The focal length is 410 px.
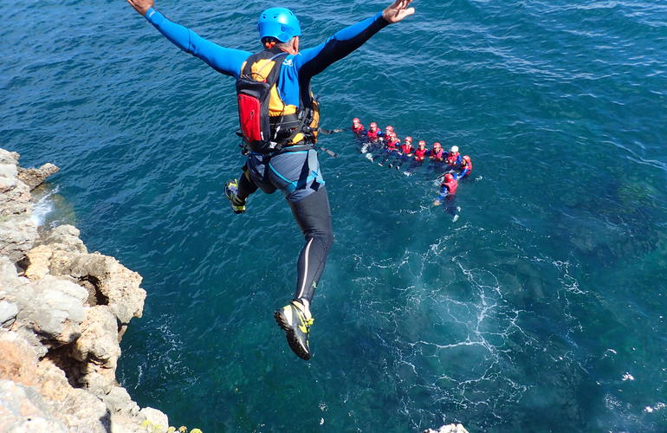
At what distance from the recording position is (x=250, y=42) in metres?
32.5

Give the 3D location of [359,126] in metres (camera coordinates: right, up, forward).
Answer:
(1.44, 5.04, 22.91)

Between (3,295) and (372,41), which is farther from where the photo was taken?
(372,41)

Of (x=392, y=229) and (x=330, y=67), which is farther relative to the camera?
(x=330, y=67)

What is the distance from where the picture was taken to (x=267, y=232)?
1952 cm

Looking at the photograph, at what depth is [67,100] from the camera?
31.7 meters

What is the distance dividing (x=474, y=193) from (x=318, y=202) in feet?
51.2

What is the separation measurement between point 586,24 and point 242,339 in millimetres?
31277

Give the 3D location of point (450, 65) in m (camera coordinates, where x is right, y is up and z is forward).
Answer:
(7.93, 10.22, 27.56)

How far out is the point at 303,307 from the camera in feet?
17.5

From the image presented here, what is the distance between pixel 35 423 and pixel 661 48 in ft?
113

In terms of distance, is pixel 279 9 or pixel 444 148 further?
pixel 444 148

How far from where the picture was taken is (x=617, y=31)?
91.4ft

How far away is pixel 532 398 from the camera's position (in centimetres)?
1302

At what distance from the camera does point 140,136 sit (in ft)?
87.7

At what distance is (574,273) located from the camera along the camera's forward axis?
52.6 feet

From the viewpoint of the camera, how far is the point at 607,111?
2256cm

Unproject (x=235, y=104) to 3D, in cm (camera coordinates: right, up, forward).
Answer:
(-666, 760, 2764)

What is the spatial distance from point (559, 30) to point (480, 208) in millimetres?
18581

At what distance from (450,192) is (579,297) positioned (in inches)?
271

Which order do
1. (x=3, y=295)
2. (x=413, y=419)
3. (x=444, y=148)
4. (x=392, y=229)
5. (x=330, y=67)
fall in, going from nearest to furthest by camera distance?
(x=3, y=295) < (x=413, y=419) < (x=392, y=229) < (x=444, y=148) < (x=330, y=67)

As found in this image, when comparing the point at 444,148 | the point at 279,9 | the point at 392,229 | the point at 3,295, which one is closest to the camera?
the point at 279,9

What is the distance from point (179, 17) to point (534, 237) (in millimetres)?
37281
